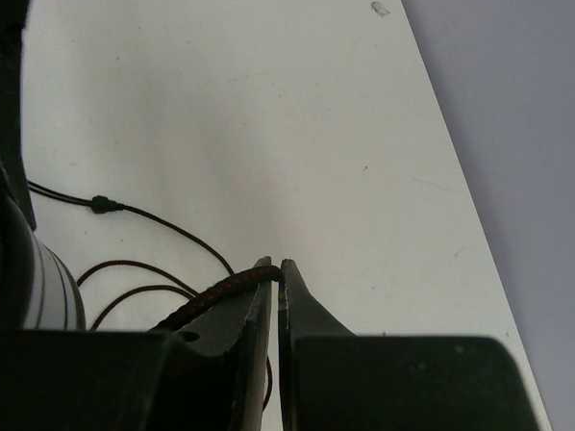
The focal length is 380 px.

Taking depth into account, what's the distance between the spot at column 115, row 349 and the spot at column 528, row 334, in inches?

24.1 inches

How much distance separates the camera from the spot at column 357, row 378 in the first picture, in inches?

1.3 inches

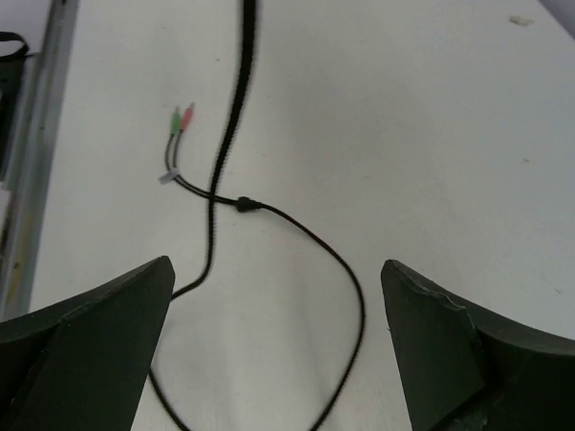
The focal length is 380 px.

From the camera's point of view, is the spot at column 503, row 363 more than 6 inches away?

No

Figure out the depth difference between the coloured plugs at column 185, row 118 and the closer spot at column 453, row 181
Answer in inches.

2.6 inches

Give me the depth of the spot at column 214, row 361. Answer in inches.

12.5 inches

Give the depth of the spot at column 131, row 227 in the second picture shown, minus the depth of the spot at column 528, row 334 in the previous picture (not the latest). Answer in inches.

-4.7 inches

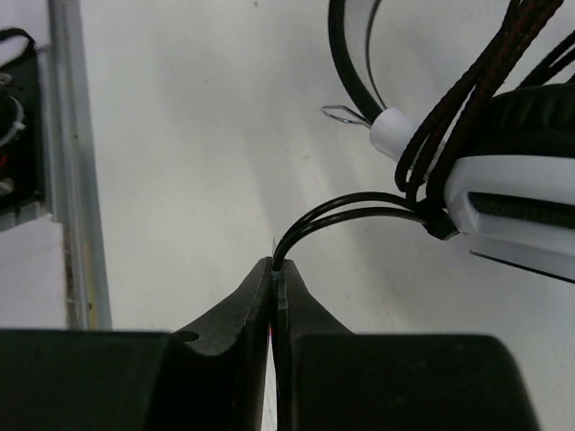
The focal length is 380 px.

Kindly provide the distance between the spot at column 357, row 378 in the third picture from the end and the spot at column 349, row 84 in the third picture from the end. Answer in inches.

20.4 inches

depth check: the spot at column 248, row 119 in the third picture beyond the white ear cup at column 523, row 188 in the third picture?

Yes

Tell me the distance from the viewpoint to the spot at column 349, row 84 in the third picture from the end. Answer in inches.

20.0 inches

